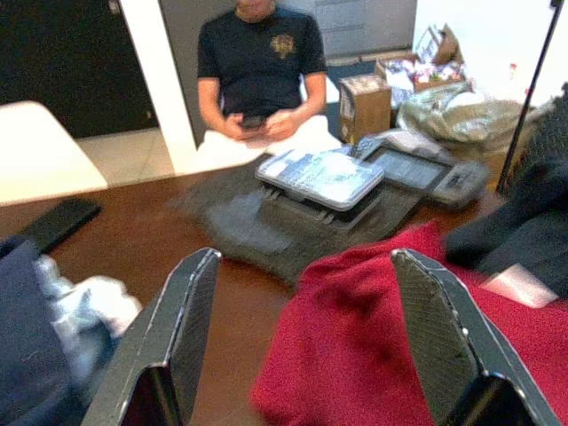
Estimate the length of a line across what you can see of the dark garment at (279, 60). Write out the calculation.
True size ~ 42.1 cm
Edge pixels: (199, 67), (323, 57)
Size in pixels = sqrt((323 - 199)**2 + (67 - 57)**2) = 124 px
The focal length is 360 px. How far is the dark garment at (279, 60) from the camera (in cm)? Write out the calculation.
Distance from the camera = focal length * true size / size in pixels = 360 * 42.1 / 124 = 122.2 cm
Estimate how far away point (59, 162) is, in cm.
97.1
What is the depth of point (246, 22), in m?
1.177
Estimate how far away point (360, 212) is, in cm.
47.1
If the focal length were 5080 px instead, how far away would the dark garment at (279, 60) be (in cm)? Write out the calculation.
Distance from the camera = focal length * true size / size in pixels = 5080 * 42.1 / 124 = 1724.7 cm
